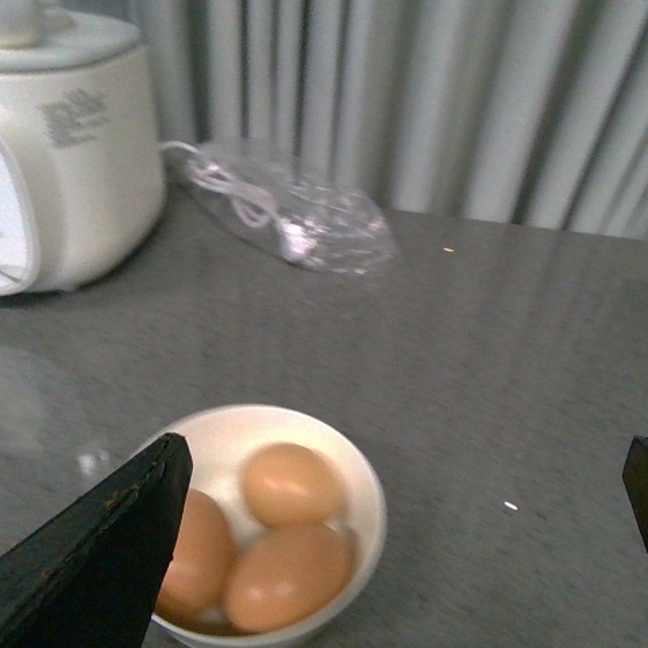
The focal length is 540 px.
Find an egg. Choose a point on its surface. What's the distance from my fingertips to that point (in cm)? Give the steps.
Where the fingertips would meet: at (394, 451), depth ≈ 10.0 cm
Egg: at (294, 570), depth ≈ 21.8 cm
Forward = object depth − fingertip depth = 21.8 − 10.0 = 11.8 cm
Right of the fingertips ≈ -3.1 cm
Down from the fingertips ≈ 7.5 cm
Total distance = √(forward² + right² + down²) = √(11.8² + (-3.1)² + 7.5²) = 14.3 cm
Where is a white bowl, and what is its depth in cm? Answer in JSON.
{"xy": [223, 435], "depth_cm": 28.1}
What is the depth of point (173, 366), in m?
0.370
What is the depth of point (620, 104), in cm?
56.4
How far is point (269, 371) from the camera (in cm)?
37.9
